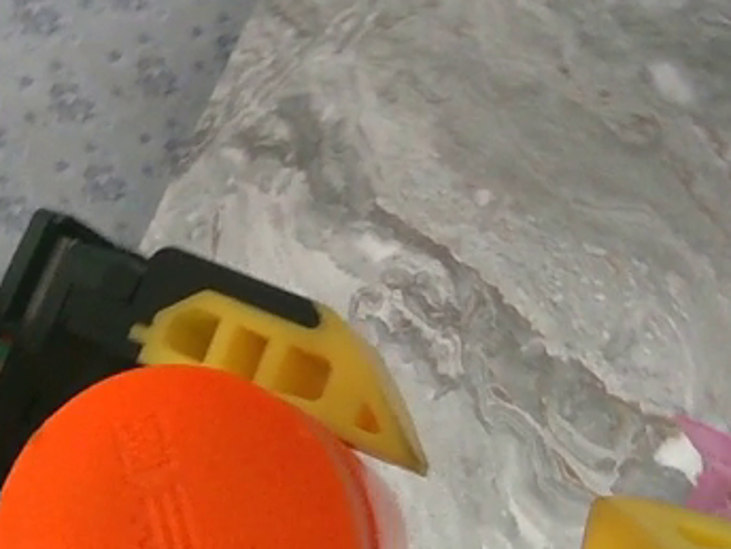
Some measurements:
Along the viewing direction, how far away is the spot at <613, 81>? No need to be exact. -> It's 0.45 meters away.
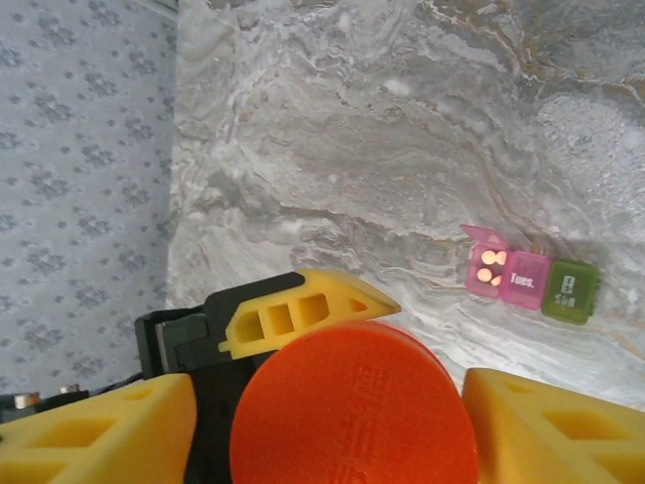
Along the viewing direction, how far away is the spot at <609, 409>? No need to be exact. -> It's 0.07 meters away.
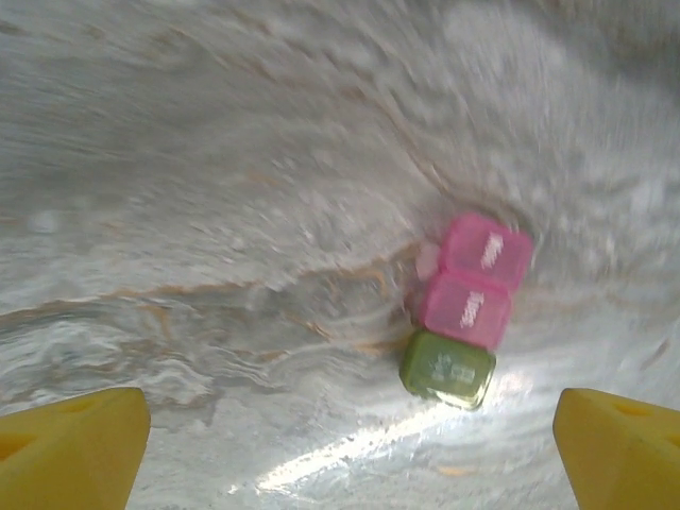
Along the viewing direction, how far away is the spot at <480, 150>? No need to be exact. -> It's 0.22 meters away.
